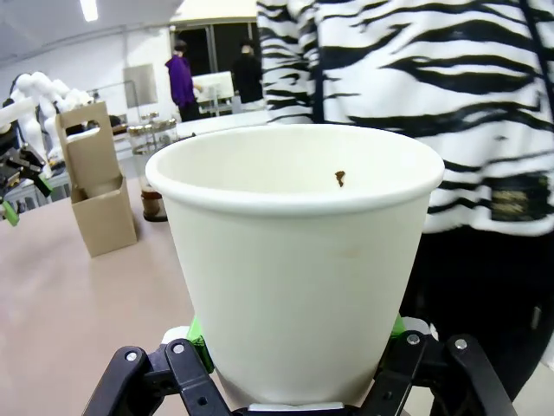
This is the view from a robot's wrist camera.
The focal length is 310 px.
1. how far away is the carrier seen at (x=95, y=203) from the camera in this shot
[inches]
16.0 in.
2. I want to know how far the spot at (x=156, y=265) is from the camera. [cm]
39.6 cm.
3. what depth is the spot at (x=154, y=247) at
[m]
0.445 m.
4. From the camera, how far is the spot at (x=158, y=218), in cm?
52.3 cm.
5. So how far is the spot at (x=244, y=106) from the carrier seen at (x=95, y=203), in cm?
415.1 cm.
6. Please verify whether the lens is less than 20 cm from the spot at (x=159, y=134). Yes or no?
No.
